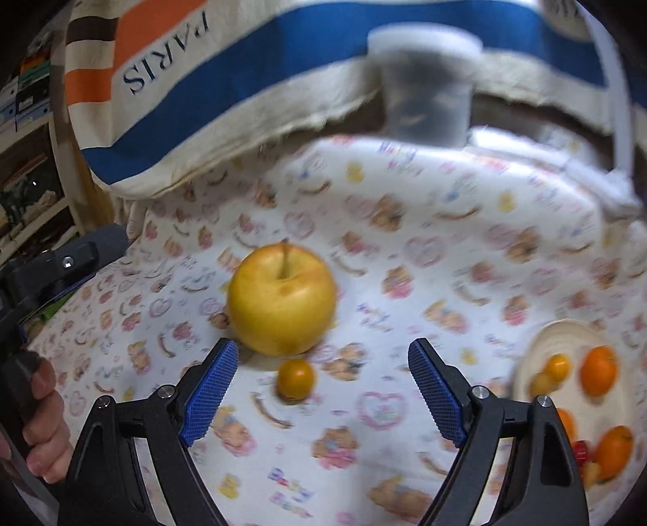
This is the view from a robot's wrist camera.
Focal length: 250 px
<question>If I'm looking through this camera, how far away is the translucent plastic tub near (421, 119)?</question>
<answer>6.5 in or so.</answer>
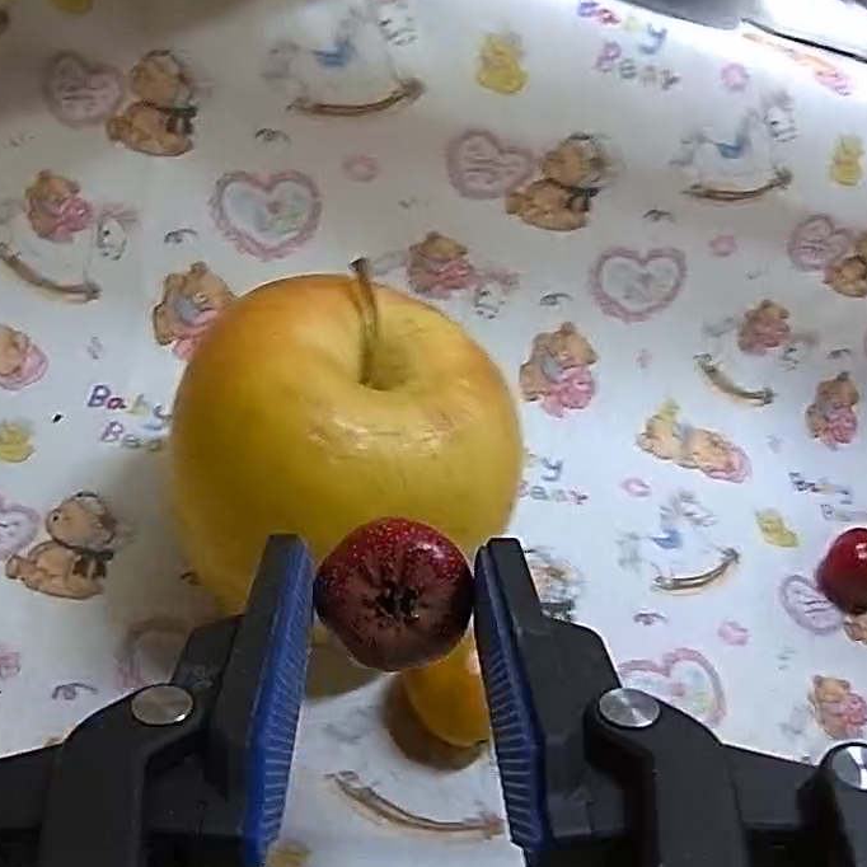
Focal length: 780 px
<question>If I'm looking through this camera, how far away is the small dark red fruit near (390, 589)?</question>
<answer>4.8 in or so.</answer>
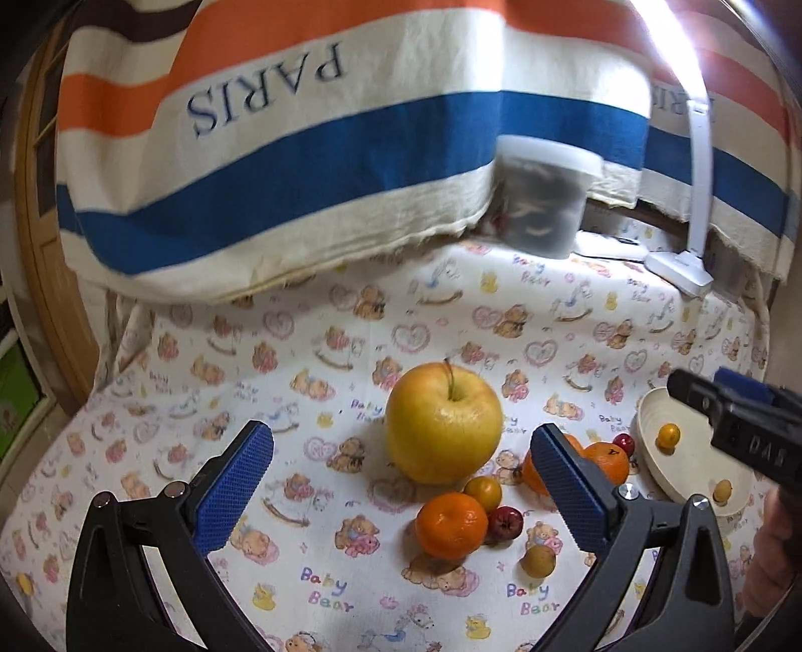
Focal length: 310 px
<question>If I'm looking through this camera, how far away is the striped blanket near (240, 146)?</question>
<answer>6.8 in or so.</answer>
